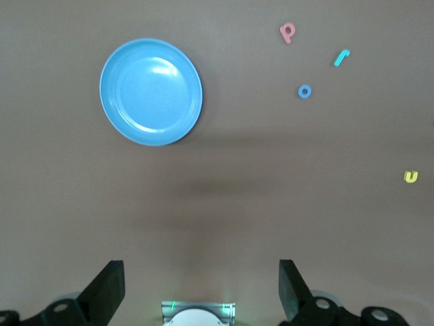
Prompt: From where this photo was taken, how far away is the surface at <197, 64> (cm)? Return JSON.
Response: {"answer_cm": 50.4}

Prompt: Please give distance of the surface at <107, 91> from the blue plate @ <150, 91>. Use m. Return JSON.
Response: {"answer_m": 0.082}

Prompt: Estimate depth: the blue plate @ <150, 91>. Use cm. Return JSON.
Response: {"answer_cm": 51.7}

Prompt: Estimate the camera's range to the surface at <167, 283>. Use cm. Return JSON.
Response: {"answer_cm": 67.1}

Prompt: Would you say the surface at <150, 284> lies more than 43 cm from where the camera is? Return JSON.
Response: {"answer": true}

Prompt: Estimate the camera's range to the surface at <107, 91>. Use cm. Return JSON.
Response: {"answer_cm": 50.6}

